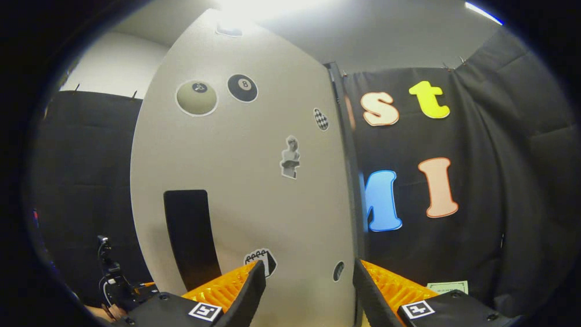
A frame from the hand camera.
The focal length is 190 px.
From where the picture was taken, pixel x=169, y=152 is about 13.5cm away.
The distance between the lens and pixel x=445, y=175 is 60.9cm.
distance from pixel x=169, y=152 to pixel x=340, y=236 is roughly 28.8cm
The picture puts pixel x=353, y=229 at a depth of 32.3cm.
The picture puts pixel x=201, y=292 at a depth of 7.6cm.
